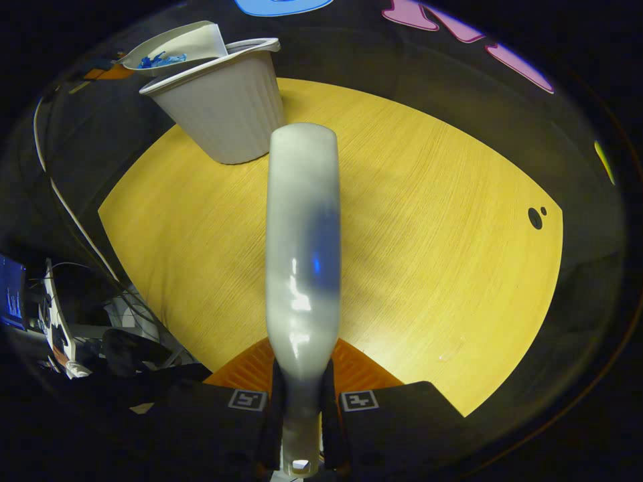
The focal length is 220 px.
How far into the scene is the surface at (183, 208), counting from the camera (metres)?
0.326
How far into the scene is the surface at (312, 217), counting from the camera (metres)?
0.099
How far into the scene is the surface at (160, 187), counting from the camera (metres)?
0.347
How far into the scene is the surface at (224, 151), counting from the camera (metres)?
0.307
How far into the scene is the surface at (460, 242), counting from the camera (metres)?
0.279
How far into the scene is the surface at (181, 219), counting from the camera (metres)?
0.319
